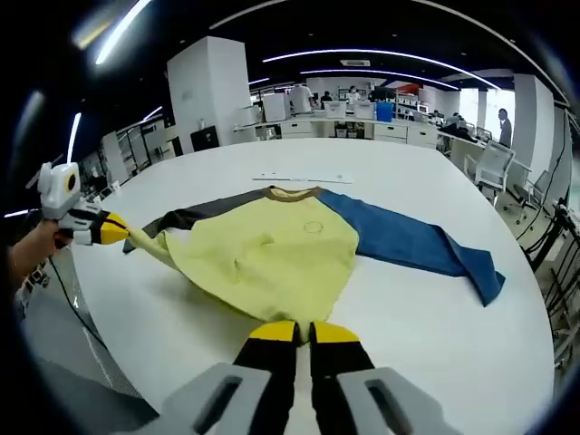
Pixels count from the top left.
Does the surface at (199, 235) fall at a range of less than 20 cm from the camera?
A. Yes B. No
B.
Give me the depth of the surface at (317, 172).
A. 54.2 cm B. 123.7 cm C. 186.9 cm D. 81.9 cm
A.
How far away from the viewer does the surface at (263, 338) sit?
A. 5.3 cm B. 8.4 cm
B.
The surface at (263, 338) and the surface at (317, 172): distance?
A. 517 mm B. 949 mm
A.
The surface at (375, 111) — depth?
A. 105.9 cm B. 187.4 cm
B.
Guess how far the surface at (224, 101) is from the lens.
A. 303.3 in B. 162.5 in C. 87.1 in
C.
